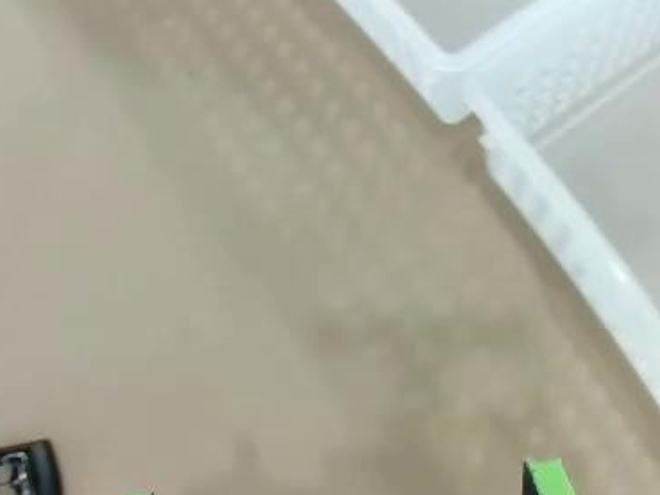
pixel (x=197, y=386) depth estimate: 0.255 meters.
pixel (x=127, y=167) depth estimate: 0.280 meters.
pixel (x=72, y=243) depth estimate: 0.277 meters.
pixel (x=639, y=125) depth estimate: 0.248 meters.
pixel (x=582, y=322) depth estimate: 0.238 meters.
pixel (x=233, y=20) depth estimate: 0.287 meters.
